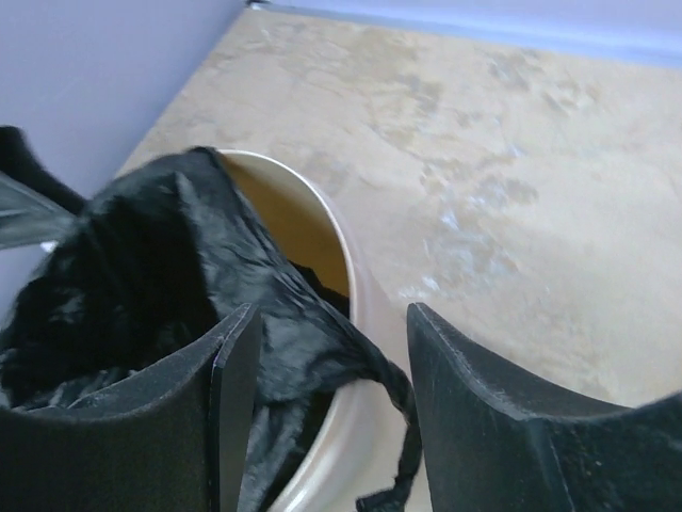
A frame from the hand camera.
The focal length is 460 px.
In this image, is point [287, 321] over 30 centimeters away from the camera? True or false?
False
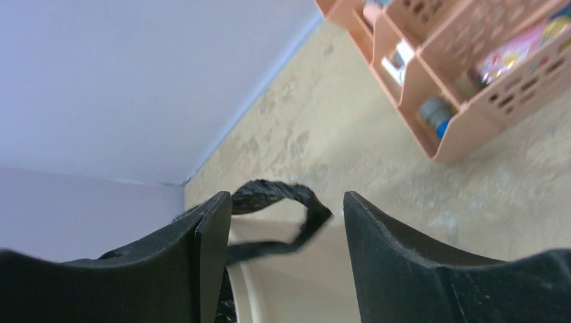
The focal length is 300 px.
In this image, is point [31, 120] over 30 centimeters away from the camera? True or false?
True
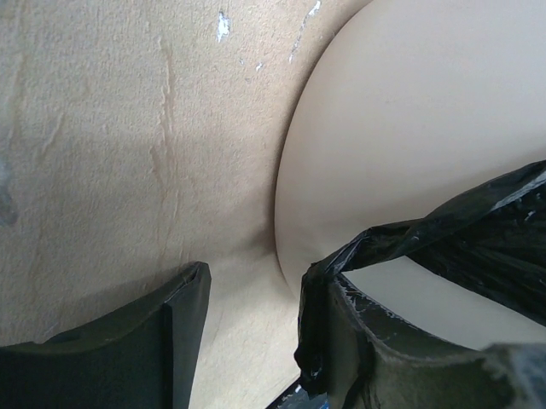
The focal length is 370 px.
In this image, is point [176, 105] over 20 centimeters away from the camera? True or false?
False
